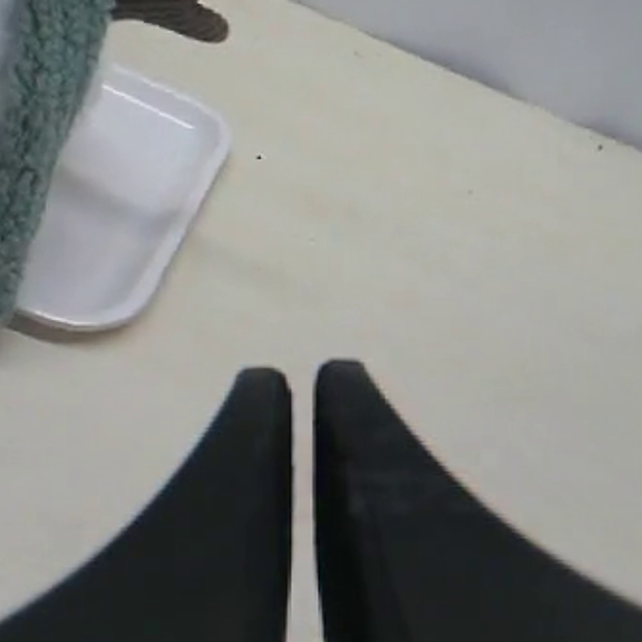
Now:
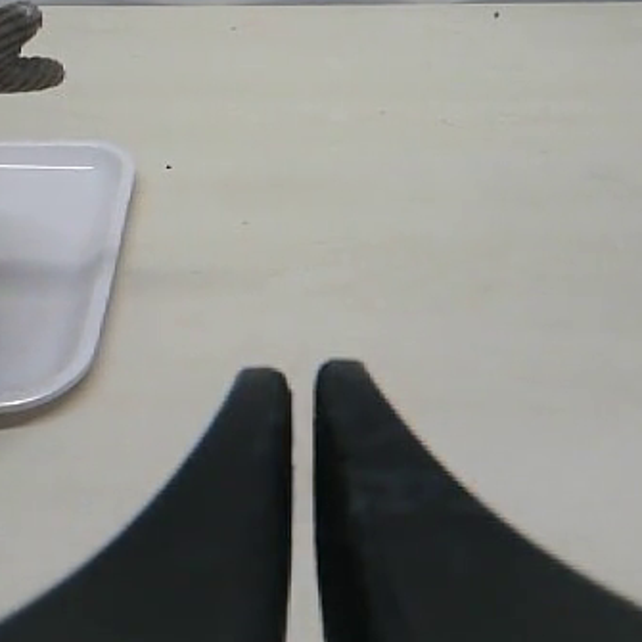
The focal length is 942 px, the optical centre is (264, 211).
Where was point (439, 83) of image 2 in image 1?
[532, 187]
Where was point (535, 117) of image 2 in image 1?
[612, 258]
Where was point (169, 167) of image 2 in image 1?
[259, 157]
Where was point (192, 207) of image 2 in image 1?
[272, 205]
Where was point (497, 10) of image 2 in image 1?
[601, 143]
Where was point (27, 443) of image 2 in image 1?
[54, 362]
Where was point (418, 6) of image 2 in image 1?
[533, 107]
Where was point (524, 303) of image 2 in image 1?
[553, 429]
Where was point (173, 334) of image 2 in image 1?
[219, 317]
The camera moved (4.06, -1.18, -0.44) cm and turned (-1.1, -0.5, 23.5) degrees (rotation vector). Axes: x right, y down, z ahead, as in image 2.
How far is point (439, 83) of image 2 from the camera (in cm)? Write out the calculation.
Match in image 1: (532, 187)
Lens distortion: small
Without the rotation = (532, 187) rotated by (1.1, 0.5, -23.5) degrees = (506, 62)
Disparity in x = 506 - 439 = 67 px
Pixels from centre = 506 - 264 = 242 px
Depth = (focal length * move right - pixels from centre * move ahead) / disparity = (942 * 4.06 - 242 * (-0.44)) / 67 = (3824.52 - (-106.48)) / 67 = 3931 / 67 = 58.7 cm
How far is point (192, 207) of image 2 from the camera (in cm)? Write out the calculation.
Match in image 1: (272, 205)
Lens distortion: small
Without the rotation = (272, 205) rotated by (1.1, 0.5, -23.5) degrees = (273, 183)
Disparity in x = 273 - 192 = 81 px
Pixels from centre = 273 - 264 = 9 px
Depth = (focal length * move right - pixels from centre * move ahead) / disparity = (942 * 4.06 - 9 * (-0.44)) / 81 = (3824.52 - (-3.96)) / 81 = 3828.48 / 81 = 47.3 cm
